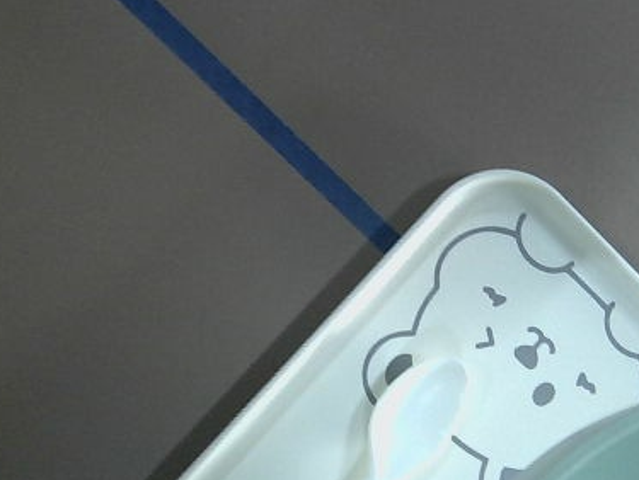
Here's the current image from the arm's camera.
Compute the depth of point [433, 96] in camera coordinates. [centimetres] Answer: 31.7 cm
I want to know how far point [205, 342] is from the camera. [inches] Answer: 12.0 in
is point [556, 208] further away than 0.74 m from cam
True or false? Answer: false
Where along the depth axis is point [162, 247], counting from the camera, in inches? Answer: 11.9 in
